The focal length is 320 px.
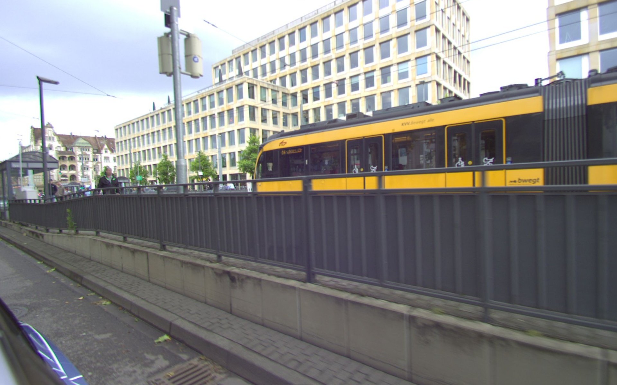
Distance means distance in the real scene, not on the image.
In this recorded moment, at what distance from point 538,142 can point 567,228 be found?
792 cm

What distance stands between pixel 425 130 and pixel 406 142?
257 cm

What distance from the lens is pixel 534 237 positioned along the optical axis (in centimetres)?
180

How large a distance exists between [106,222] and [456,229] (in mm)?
6196

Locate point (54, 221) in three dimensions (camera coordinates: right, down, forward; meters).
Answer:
(-6.75, 0.79, 8.68)

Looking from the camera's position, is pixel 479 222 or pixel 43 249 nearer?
pixel 479 222

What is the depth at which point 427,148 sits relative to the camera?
11616 mm

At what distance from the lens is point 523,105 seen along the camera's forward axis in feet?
27.3

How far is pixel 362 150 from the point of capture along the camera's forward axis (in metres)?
11.2

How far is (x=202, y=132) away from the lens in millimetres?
62963

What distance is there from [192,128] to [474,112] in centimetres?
6278

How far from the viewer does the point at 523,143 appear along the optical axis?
8263 mm

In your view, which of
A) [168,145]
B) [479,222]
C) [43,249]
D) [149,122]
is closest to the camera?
[479,222]

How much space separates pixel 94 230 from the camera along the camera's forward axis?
653 centimetres

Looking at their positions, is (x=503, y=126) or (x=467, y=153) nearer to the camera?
(x=503, y=126)

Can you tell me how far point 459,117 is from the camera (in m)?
9.28

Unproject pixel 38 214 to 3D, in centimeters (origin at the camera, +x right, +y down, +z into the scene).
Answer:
(-817, 69, 986)

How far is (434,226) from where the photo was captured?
84.5 inches

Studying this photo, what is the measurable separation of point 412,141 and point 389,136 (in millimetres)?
848

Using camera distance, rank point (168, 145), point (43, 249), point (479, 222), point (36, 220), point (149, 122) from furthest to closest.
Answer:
point (149, 122) → point (168, 145) → point (36, 220) → point (43, 249) → point (479, 222)

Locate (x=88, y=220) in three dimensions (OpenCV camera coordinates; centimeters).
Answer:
(-457, 61, 682)

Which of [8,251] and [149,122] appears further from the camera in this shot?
[149,122]

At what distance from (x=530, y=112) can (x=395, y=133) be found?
3642 millimetres
